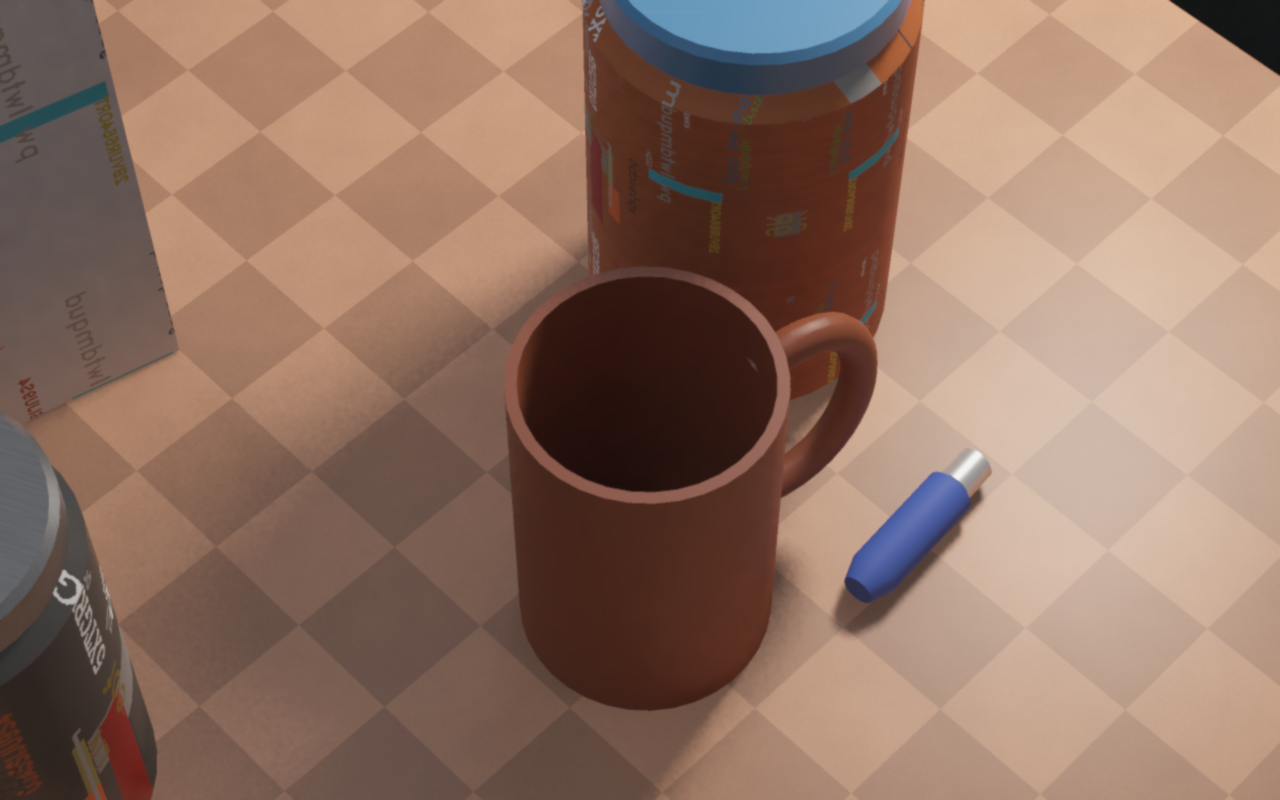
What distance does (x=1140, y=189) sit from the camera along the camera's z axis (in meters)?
0.806

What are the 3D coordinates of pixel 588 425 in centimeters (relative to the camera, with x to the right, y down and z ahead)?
(-1.4, 0.7, 70.6)

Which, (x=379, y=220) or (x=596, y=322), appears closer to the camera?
(x=596, y=322)

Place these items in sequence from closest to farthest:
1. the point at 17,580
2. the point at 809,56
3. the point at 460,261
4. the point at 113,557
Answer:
the point at 17,580 → the point at 809,56 → the point at 113,557 → the point at 460,261

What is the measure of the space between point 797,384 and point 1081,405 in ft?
0.272

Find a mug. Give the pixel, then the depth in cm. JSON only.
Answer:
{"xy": [652, 424], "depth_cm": 71.2}

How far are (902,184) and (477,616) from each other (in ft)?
0.635

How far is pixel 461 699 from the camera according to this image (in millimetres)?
710

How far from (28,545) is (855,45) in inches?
8.96

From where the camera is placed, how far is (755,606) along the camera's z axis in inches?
27.25

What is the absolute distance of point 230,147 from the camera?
32.06 inches

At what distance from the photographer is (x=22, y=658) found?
0.587 m

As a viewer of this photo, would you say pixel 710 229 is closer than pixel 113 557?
Yes

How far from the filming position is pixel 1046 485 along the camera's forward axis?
747mm

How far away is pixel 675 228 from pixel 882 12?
0.276ft

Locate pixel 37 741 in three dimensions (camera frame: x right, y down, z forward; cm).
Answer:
(-13.8, 7.8, 61.2)

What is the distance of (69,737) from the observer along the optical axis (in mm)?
622

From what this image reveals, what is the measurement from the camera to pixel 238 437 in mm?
756
